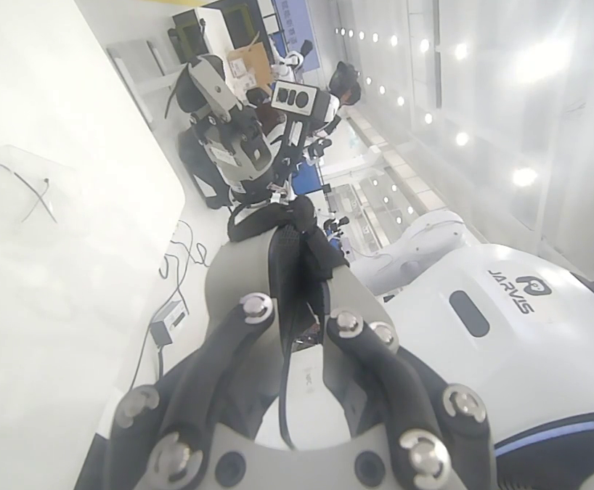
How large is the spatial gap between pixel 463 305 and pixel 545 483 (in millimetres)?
188

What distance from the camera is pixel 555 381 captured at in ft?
1.015

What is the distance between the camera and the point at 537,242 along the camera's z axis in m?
4.217

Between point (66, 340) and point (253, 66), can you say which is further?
point (253, 66)

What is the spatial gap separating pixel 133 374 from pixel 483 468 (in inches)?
60.30

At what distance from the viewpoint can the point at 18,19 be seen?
46.4cm

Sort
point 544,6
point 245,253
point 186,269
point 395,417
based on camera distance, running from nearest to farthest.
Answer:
point 395,417
point 245,253
point 186,269
point 544,6

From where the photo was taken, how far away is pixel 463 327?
0.381 meters

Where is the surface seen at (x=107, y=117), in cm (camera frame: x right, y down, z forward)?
(-34.8, -23.8, 60.9)

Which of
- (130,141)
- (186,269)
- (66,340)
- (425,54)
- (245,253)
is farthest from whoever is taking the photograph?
(425,54)

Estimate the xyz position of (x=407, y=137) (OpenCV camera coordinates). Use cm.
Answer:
(218.5, -212.7, 625.3)

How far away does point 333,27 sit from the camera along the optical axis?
20.491 ft

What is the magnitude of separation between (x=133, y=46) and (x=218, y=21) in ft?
1.953

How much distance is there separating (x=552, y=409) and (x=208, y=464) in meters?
0.374

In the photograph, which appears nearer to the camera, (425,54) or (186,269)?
(186,269)

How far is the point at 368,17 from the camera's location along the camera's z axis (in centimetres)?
607.9

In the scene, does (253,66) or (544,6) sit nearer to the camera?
(253,66)

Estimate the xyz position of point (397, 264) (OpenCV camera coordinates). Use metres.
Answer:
(0.189, 0.035, 0.595)

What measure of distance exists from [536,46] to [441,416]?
16.276 ft

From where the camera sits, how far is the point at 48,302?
0.394 metres

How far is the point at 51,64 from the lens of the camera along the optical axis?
19.86 inches

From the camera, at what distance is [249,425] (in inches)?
3.36

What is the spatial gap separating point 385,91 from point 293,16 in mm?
2204
